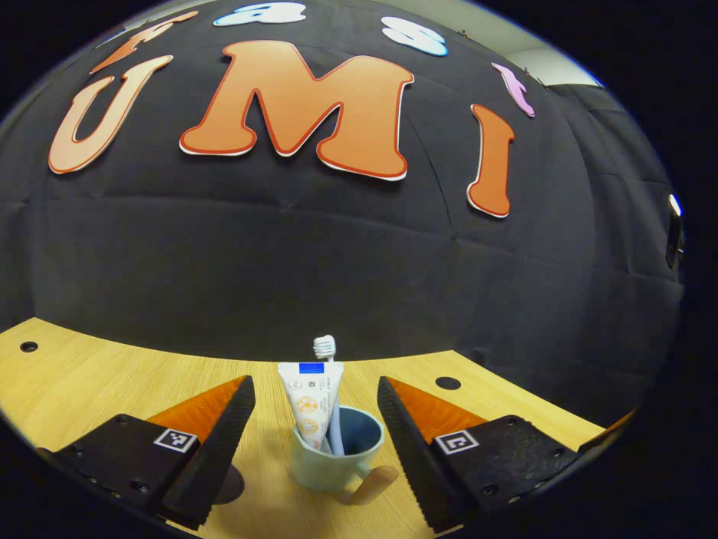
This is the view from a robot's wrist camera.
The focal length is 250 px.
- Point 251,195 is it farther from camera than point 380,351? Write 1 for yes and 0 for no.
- 0
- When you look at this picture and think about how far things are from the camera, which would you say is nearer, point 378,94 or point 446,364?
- Point 378,94
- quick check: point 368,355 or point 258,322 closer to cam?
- Point 258,322
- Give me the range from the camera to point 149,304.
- 29.7 cm
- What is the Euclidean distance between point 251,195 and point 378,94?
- 29.7 cm
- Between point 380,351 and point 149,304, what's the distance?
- 45.9 cm
